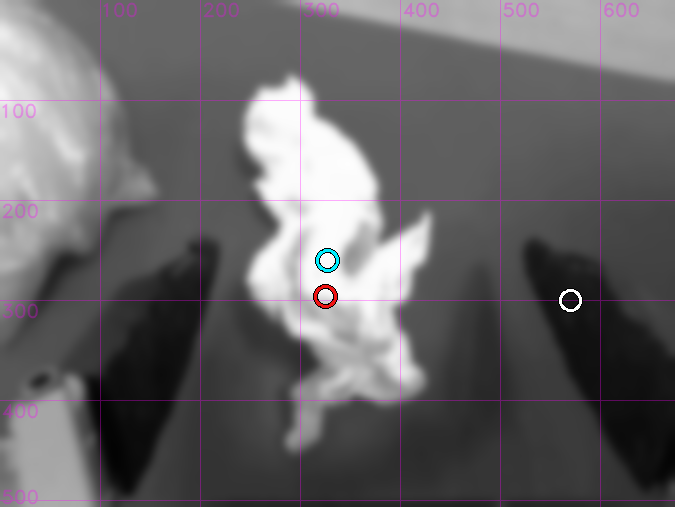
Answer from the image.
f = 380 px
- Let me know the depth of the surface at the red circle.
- 9 cm.
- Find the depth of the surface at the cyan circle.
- 9 cm.
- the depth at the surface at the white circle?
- 10 cm.
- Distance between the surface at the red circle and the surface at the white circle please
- 7 cm.
